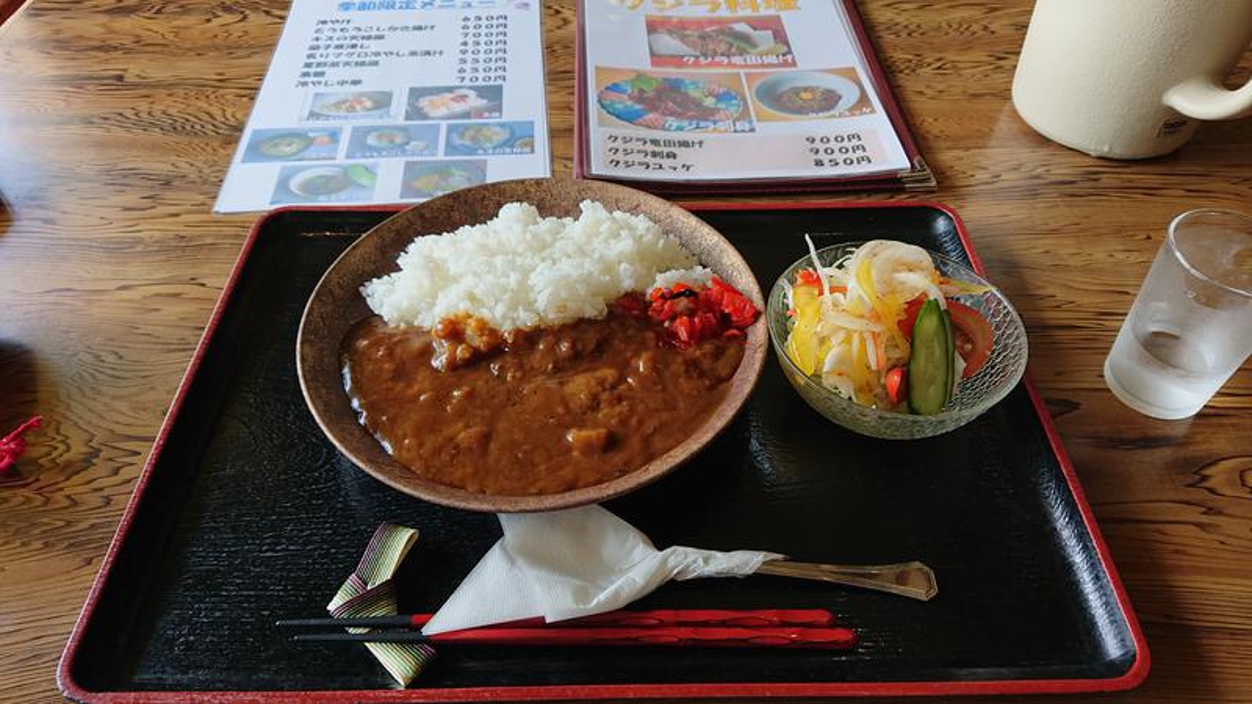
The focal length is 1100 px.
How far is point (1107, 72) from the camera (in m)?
0.614
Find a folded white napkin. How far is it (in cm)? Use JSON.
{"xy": [575, 568], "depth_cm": 44.8}
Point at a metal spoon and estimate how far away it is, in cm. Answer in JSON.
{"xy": [863, 576], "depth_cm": 44.8}
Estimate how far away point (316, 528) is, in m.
0.472
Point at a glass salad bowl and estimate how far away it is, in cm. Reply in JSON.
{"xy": [903, 421], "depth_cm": 47.4}
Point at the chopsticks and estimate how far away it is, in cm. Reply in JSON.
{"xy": [615, 628], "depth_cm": 43.0}
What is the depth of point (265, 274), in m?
0.590
